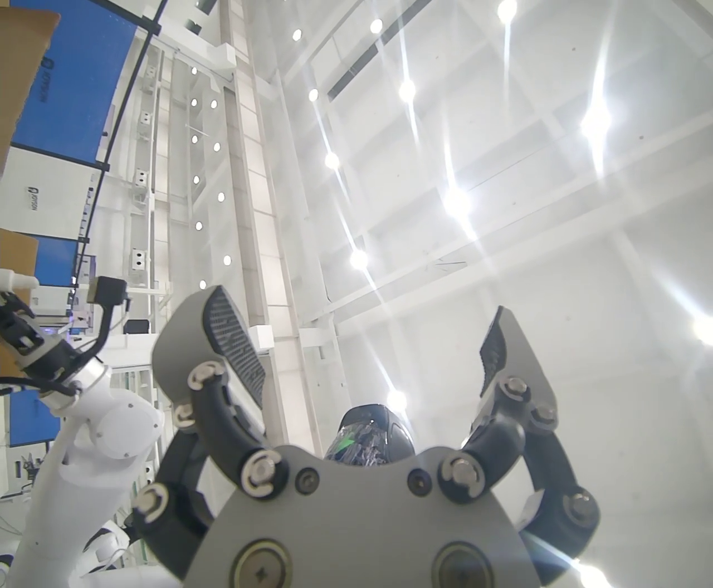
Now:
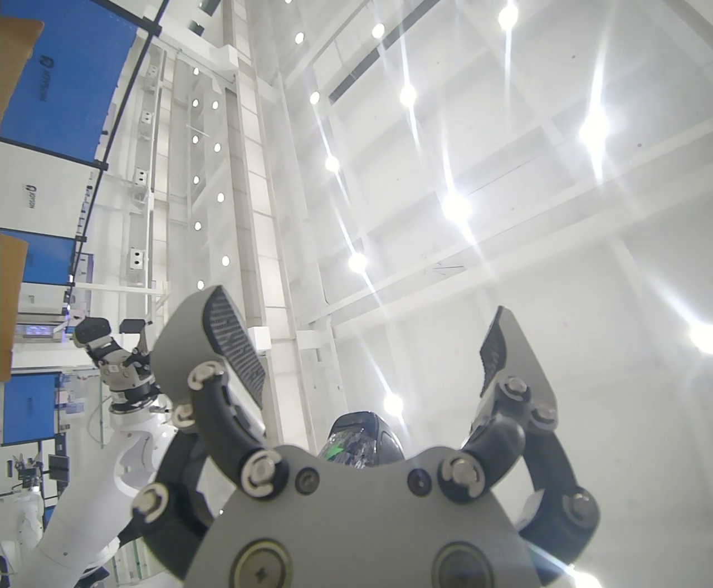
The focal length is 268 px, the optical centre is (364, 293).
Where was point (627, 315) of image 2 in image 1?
[630, 308]
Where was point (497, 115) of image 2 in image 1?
[497, 109]
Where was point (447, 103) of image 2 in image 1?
[446, 98]
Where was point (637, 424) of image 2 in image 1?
[641, 417]
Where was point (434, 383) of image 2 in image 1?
[437, 379]
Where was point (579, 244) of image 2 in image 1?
[581, 238]
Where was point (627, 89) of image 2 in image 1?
[627, 81]
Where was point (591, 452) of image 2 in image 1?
[595, 445]
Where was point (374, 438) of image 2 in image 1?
[385, 430]
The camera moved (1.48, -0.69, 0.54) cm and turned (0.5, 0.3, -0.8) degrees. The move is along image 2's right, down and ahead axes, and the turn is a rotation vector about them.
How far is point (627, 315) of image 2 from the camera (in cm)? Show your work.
In image 1: (630, 308)
Lens distortion: too large to triangulate
Depth: about 327.1 cm
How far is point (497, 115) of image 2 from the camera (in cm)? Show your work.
In image 1: (497, 109)
Lens distortion: too large to triangulate
Depth: about 394.4 cm
